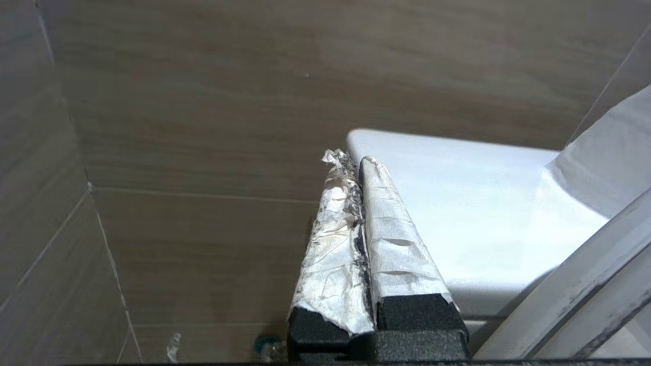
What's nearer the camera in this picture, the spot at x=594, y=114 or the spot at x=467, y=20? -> The spot at x=467, y=20.
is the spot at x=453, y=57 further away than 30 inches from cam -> No.
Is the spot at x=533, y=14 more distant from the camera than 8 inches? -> Yes.
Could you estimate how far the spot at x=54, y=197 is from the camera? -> 13.3 inches.
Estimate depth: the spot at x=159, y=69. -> 13.1 inches.
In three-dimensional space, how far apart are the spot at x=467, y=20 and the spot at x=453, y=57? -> 1.5 inches.
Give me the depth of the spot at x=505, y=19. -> 13.8 inches.
